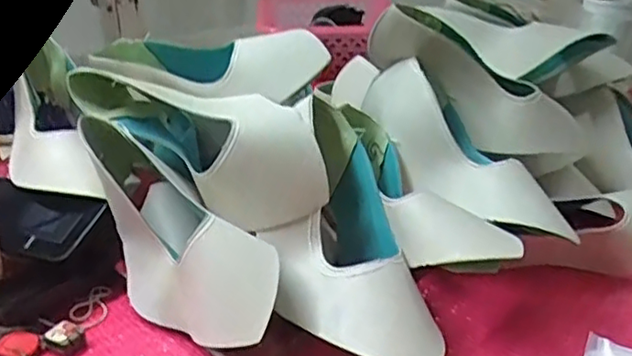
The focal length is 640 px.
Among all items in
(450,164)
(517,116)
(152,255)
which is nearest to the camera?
(152,255)

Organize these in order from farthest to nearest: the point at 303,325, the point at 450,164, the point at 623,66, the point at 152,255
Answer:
the point at 623,66 → the point at 450,164 → the point at 152,255 → the point at 303,325

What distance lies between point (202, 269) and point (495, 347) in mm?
246

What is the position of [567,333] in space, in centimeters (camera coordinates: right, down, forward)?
(21.5, 13.3, 54.3)

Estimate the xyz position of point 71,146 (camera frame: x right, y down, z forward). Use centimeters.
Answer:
(-23.9, -3.1, 62.1)

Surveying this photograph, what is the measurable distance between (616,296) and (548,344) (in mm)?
110

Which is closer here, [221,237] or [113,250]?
[221,237]

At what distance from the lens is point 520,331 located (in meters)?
0.535

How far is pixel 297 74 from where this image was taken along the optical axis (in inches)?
25.92

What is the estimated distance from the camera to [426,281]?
0.588 metres

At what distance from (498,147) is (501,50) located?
0.197 m

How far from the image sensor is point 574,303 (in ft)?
1.899

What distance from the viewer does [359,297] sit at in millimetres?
485

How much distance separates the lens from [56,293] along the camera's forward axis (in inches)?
21.27

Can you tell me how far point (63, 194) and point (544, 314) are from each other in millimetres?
454

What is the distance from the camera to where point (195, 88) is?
0.644 m

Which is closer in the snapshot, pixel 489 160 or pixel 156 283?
pixel 156 283

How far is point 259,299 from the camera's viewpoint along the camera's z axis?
45.8 centimetres

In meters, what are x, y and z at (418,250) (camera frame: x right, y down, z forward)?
(0.086, 0.061, 0.533)

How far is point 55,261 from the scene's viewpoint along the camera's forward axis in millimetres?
563

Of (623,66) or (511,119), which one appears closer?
(511,119)

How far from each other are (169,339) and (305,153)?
0.624ft

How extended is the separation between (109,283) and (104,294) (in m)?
0.010
